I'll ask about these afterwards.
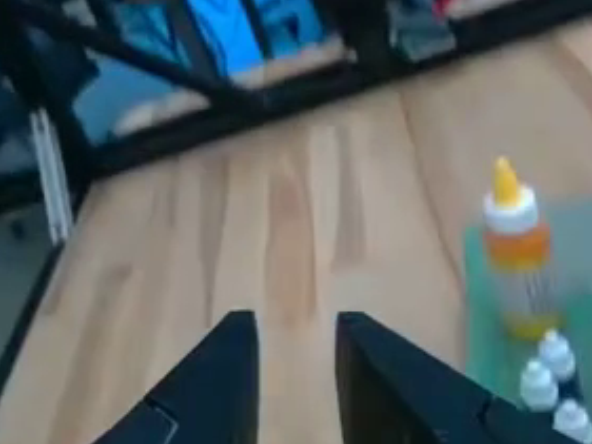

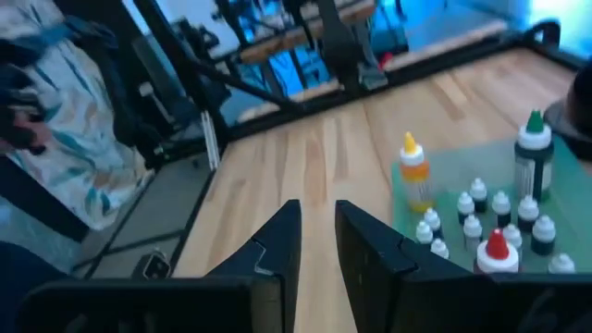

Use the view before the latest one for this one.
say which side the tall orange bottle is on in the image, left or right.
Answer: right
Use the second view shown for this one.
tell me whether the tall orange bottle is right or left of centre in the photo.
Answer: right
